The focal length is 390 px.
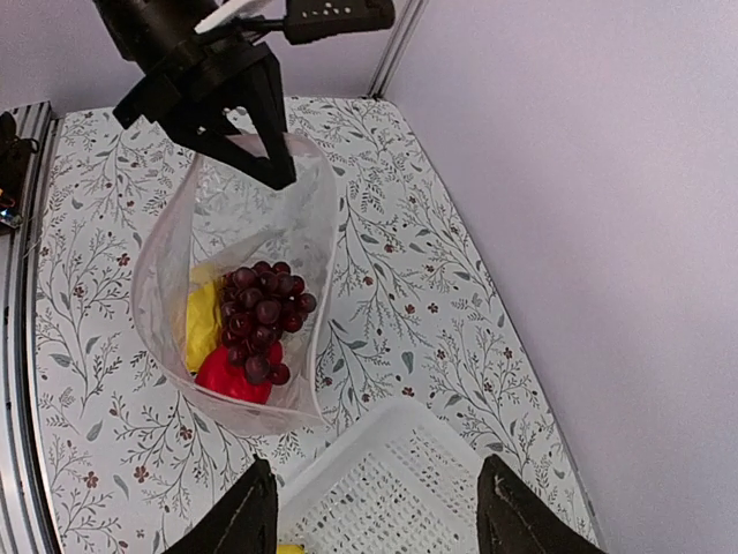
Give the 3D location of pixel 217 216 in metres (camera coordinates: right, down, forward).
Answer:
(-0.118, -0.044, 0.285)

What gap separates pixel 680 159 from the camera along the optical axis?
13.66 inches

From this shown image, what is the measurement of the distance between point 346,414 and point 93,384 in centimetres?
31.3

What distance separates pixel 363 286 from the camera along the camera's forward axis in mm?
567

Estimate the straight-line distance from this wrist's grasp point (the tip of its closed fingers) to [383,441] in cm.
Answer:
39.3

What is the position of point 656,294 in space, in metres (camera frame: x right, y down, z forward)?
(0.361, 0.026, 0.405)

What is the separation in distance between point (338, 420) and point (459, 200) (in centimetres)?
45.9

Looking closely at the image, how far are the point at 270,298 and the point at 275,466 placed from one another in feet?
0.69

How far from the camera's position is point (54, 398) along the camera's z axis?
342 millimetres

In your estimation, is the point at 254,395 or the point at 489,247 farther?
the point at 489,247

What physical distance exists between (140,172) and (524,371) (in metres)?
0.69

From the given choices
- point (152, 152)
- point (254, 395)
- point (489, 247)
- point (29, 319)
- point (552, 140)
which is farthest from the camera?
point (489, 247)

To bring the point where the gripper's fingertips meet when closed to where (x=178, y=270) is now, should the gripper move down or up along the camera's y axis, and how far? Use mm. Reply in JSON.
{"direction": "up", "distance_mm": 55}

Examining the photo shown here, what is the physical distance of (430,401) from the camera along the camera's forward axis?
0.51 m

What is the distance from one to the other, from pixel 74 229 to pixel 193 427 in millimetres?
331

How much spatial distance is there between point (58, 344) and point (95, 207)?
8.44 inches

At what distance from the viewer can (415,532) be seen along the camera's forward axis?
1.348ft

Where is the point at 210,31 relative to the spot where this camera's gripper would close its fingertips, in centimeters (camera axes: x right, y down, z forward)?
(-8.0, -17.2, 6.4)

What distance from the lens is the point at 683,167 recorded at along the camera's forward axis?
1.135 ft

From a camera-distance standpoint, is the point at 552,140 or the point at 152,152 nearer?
the point at 552,140

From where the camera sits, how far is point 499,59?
556mm

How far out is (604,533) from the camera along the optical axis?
18.95 inches

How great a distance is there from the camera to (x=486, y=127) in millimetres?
620

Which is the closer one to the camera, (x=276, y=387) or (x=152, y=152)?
(x=276, y=387)

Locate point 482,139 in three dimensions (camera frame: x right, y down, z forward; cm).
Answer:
(19.3, -23.3, 63.4)

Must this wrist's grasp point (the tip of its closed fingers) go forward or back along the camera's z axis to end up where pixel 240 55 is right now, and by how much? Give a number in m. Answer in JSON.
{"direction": "forward", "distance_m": 0.078}

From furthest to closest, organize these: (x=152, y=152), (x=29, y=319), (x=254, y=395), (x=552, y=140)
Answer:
(x=152, y=152) > (x=552, y=140) > (x=29, y=319) > (x=254, y=395)
